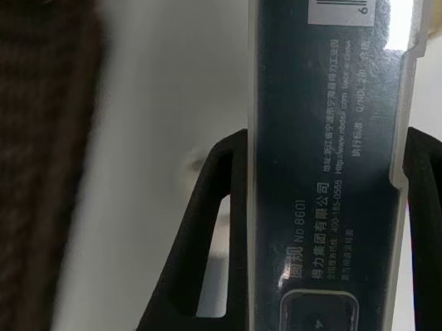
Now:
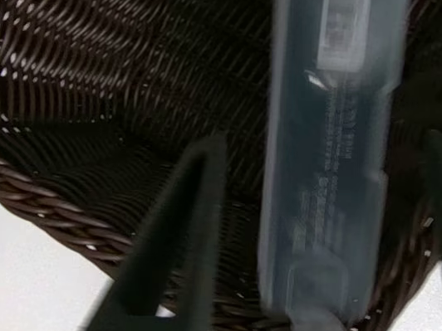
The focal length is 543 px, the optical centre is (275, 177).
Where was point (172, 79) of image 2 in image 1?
out of view
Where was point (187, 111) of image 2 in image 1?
out of view
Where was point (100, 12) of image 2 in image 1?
out of view
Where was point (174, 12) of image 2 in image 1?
out of view
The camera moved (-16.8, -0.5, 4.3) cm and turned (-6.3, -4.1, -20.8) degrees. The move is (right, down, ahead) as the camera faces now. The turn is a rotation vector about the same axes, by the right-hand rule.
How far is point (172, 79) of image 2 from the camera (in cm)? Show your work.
Match in image 1: out of view, so can't triangulate
Depth by eye ~ 30.0 cm
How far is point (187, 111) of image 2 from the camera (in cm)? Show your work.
Match in image 1: out of view, so can't triangulate
Depth by eye ~ 30.0 cm
